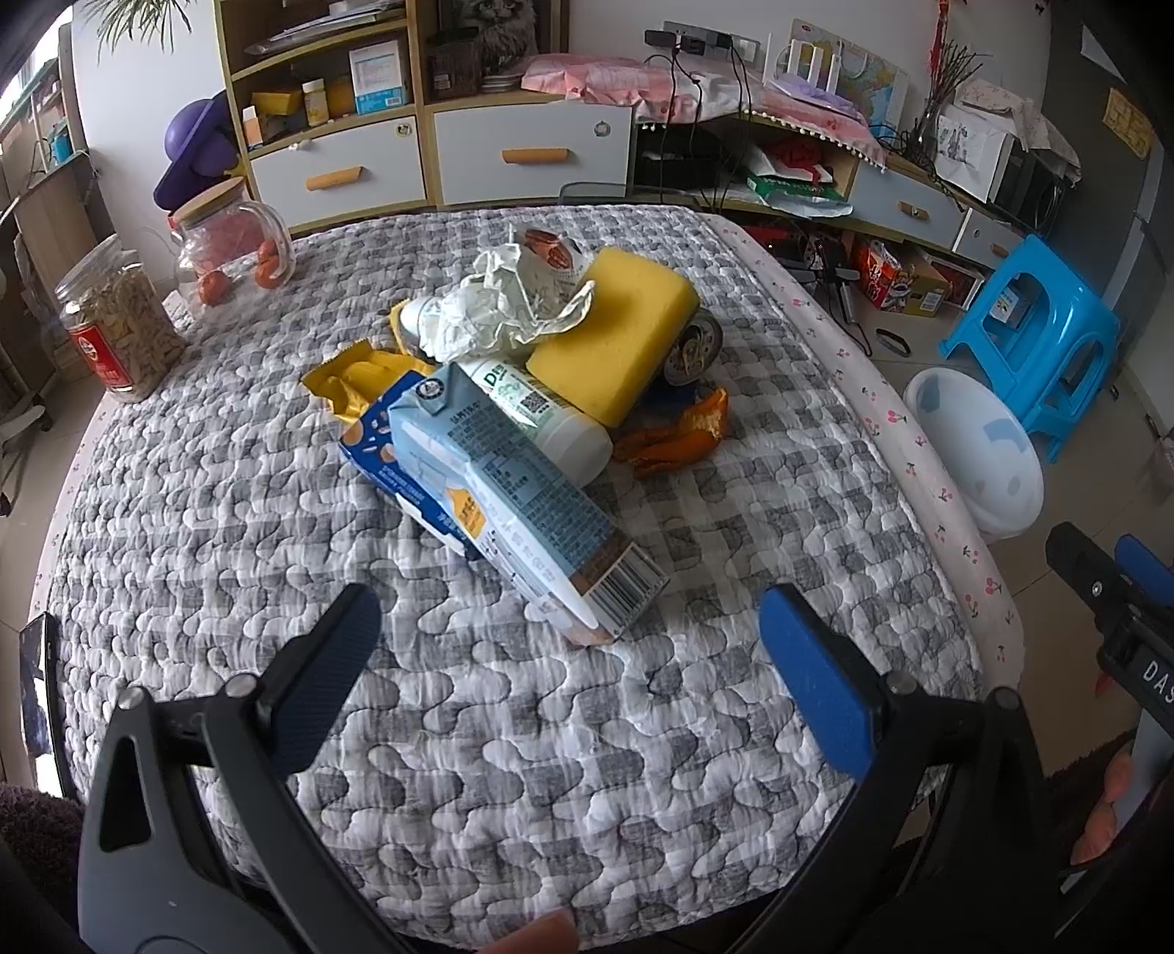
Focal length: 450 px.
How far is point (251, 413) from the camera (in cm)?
26.2
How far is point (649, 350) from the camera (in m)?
0.211
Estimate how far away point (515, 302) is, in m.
0.205
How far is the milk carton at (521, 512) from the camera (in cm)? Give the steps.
True size ~ 11.6 cm
Opposite edges: (403, 393), (633, 624)
Apparent size = sqrt((633 - 403)**2 + (624 - 393)**2) = 326 px
Depth = focal length * true size / apparent size = 450 * 11.6 / 326 = 16.0 cm
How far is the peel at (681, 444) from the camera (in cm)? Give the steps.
True size ~ 2.5 cm
Opposite edges: (669, 424), (692, 464)
Apparent size = sqrt((692 - 669)**2 + (464 - 424)**2) = 46 px
Depth = focal length * true size / apparent size = 450 * 2.5 / 46 = 24.5 cm
